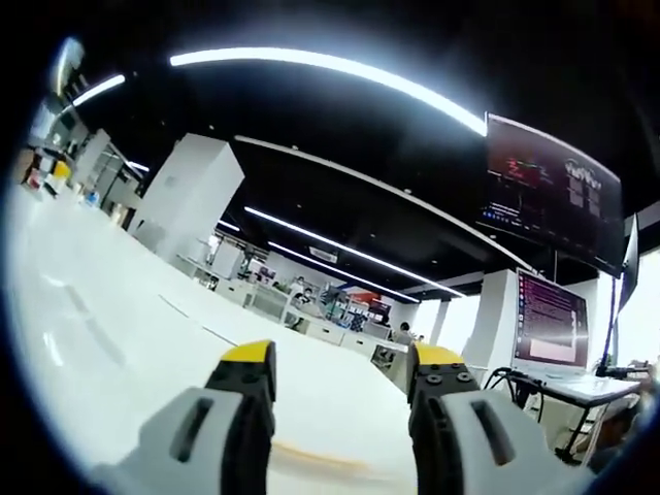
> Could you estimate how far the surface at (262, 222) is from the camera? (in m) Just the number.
5.025
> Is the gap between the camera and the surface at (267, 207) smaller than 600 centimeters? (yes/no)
Yes
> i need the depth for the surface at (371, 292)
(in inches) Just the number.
197.8
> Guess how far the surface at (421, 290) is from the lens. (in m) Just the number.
5.049
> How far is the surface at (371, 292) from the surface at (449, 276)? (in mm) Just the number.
1918
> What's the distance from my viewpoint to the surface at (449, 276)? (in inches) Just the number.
186.9
